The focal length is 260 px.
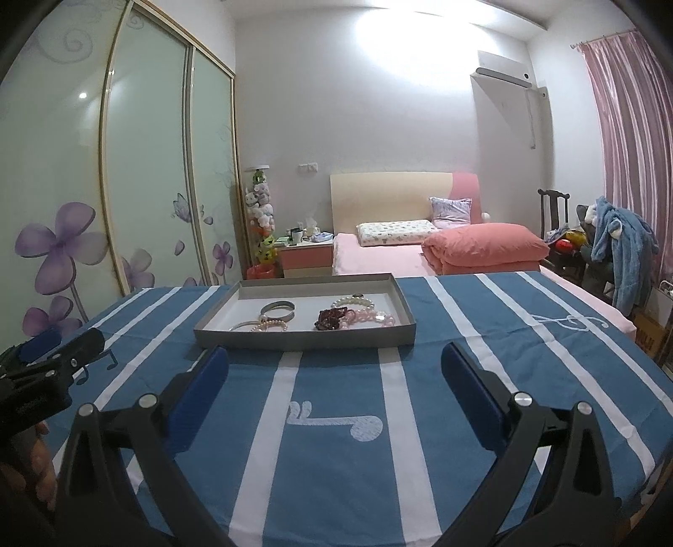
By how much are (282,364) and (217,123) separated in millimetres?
2195

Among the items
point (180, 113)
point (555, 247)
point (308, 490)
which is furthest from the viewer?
point (555, 247)

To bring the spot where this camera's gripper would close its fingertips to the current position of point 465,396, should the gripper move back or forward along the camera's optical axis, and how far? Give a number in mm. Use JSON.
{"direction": "back", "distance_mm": 47}

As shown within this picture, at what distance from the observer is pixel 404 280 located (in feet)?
1.82

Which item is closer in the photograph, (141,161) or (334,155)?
(141,161)

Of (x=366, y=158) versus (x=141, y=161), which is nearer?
(x=141, y=161)

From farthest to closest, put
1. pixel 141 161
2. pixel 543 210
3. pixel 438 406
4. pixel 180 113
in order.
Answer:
pixel 543 210 > pixel 180 113 > pixel 141 161 > pixel 438 406

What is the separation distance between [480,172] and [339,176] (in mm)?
1450

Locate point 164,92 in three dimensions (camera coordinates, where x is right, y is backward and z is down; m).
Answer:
(-1.037, -1.009, -1.105)

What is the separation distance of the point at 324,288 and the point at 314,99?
88.28 inches

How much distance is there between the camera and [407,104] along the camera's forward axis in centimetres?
199.9

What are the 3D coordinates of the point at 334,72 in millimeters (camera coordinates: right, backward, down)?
(-12, -1906, -1923)

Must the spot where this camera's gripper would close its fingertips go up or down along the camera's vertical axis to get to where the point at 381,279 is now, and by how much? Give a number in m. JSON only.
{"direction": "up", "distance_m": 0.027}

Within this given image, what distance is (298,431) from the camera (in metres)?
0.21

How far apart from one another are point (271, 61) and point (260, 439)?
2.87 m

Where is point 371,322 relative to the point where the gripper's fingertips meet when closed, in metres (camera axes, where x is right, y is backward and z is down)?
(0.055, -0.268, 0.038)

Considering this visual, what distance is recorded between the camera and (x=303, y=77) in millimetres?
1928

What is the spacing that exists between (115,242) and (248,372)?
98.2cm

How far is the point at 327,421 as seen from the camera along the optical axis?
22.6 centimetres

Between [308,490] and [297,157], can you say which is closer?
[308,490]

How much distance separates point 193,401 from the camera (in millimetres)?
73

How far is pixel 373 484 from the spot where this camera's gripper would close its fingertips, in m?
0.14

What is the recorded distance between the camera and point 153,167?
42.22 inches

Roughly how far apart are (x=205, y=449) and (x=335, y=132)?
7.982ft

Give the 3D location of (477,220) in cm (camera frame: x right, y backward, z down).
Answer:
(137.7, -219.8, -52.0)

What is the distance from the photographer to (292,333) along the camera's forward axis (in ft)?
1.07

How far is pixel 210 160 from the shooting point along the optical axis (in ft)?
5.58
